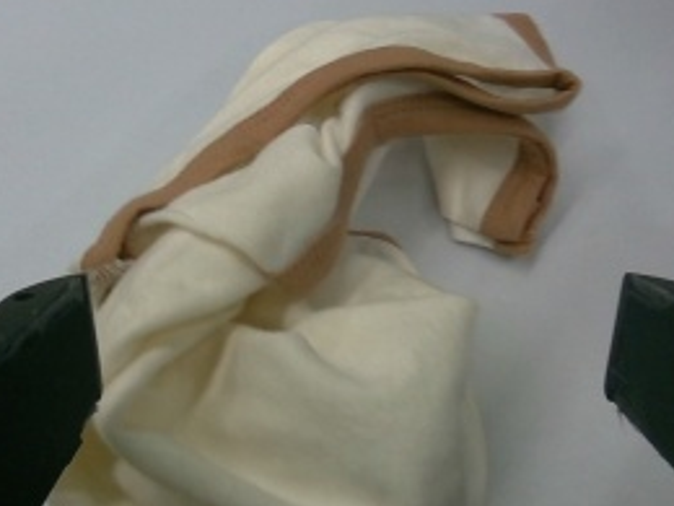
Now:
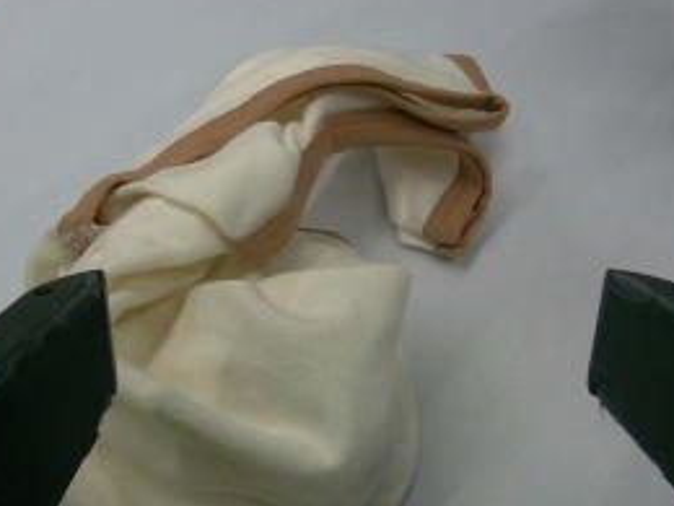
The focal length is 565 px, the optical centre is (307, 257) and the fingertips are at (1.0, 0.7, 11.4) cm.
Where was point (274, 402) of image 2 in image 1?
[330, 475]
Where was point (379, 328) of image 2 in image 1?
[445, 382]
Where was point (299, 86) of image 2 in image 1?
[335, 79]
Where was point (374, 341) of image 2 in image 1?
[441, 400]
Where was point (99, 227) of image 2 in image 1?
[125, 262]
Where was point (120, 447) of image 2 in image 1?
out of view
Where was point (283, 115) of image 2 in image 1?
[319, 110]
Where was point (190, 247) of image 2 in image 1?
[225, 288]
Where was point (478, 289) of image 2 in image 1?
[545, 288]
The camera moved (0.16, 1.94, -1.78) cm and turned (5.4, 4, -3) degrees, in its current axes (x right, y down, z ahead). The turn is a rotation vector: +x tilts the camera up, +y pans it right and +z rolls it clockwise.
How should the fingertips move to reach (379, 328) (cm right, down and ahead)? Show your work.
In image 1: (445, 382)
Lens distortion: small
With the camera's turn undone = (445, 382) rotated by (-5.4, -4, 3) degrees = (399, 443)
Disparity in y = 443 - 328 = 115 px
Pixels from centre = 443 - 257 = 186 px
Depth = (focal length * move down - pixels from centre * move ahead) / disparity = (565 * 1.94 - 186 * (-1.78)) / 115 = (1096.1 - (-331.08)) / 115 = 1427.18 / 115 = 12.4 cm
Right of the camera = (x - centre x) * depth / focal length = (379 - 307) * 12.4 / 565 = 1.6 cm
Down from the camera = (y - centre y) * depth / focal length = (328 - 257) * 12.4 / 565 = 1.6 cm
From the fingertips = (right, down, depth) - fingertips = (1.6, 1.6, 12.4) - (1.0, 0.7, 11.4) = (0.6, 0.9, 1.0) cm
If I closed now, would that point be between the fingertips? maybe
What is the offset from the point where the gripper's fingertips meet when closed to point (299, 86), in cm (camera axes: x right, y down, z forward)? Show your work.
In image 1: (335, 79)
Lens distortion: small
With the camera's turn undone = (335, 79) rotated by (-5.4, -4, 3) degrees = (303, 137)
Disparity in y = 137 - 86 = 51 px
Pixels from centre = 137 - 257 = -120 px
Depth = (focal length * move down - pixels from centre * move ahead) / disparity = (565 * 1.94 - (-120) * (-1.78)) / 51 = (1096.1 - 213.6) / 51 = 882.5 / 51 = 17.3 cm
Right of the camera = (x - centre x) * depth / focal length = (299 - 307) * 17.3 / 565 = -0.2 cm
Down from the camera = (y - centre y) * depth / focal length = (86 - 257) * 17.3 / 565 = -5.2 cm
From the fingertips = (right, down, depth) - fingertips = (-0.2, -5.2, 17.3) - (1.0, 0.7, 11.4) = (-1.2, -5.9, 5.9) cm
If I closed now, would that point be between the fingertips? no
